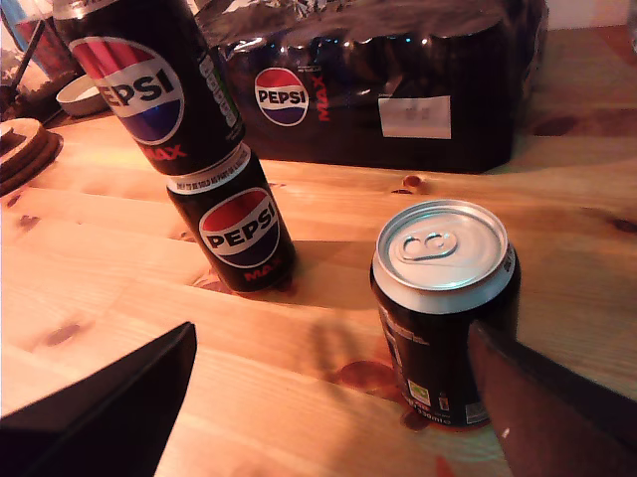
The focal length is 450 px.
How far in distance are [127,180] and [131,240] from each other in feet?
0.407

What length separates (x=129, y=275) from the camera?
1.332 feet

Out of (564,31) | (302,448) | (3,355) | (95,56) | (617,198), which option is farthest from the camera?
(564,31)

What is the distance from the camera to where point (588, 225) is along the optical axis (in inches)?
12.66

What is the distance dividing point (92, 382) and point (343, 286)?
25.0 cm

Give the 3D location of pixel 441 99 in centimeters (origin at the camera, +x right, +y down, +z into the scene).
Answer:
(9.2, -11.2, 35.7)

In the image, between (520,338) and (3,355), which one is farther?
(3,355)

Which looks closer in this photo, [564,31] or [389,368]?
[389,368]

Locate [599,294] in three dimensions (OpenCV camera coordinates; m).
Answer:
(0.170, 0.033, 0.280)

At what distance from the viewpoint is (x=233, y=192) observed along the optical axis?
287 mm

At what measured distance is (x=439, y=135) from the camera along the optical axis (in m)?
0.378

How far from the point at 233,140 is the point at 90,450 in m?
0.213

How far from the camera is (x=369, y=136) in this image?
410 millimetres

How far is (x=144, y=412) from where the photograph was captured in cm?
10.1

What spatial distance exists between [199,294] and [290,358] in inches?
4.24

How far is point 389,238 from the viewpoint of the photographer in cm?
20.2

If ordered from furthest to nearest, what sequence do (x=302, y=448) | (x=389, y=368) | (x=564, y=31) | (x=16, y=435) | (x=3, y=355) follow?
1. (x=564, y=31)
2. (x=3, y=355)
3. (x=389, y=368)
4. (x=302, y=448)
5. (x=16, y=435)

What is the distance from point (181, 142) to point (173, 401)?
0.577 ft

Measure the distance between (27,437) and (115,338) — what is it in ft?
1.026

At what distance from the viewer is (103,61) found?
0.224m

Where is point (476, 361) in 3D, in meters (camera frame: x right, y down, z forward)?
(0.042, 0.034, 0.126)

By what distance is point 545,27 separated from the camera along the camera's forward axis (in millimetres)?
486
